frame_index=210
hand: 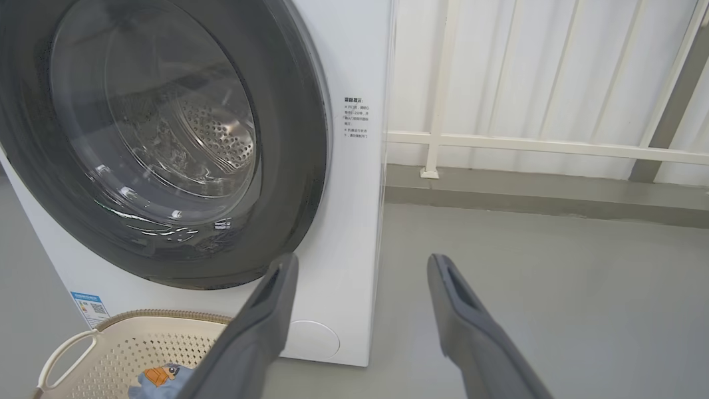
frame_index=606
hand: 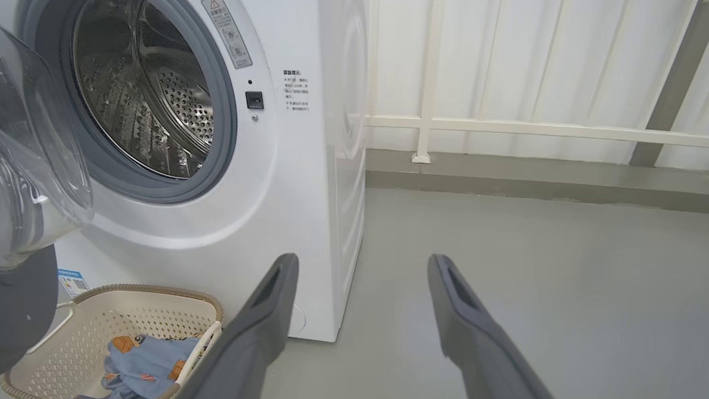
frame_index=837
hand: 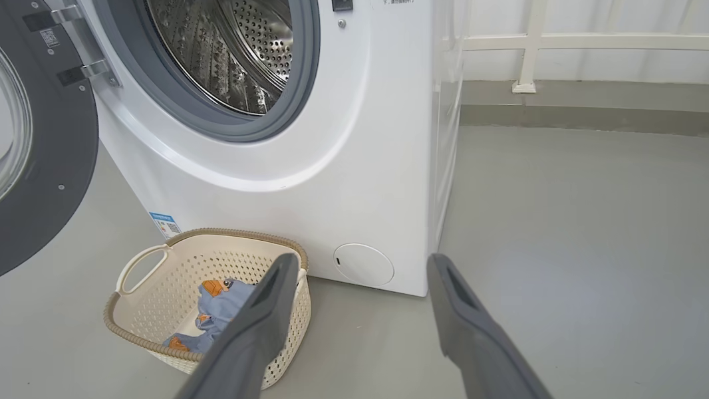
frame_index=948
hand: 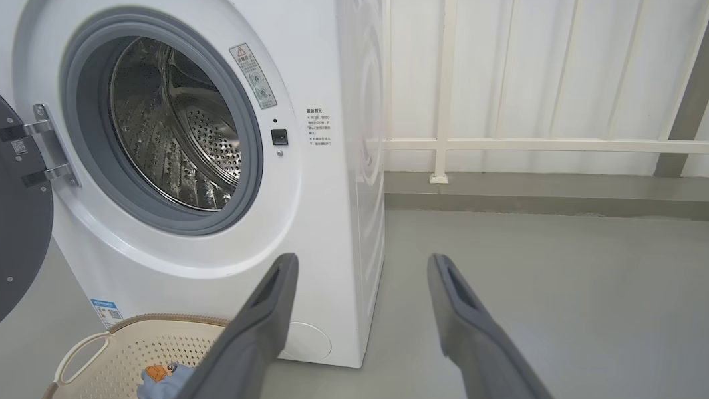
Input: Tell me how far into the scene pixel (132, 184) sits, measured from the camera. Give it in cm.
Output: 56.6 cm
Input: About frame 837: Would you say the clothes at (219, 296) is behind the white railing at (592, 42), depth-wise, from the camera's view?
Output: No
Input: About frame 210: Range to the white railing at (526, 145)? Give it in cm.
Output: 118.7 cm
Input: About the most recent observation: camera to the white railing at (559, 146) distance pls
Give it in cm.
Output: 113.8 cm
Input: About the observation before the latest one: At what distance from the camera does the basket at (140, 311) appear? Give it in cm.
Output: 50.5 cm
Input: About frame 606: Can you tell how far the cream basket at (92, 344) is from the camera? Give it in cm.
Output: 55.1 cm
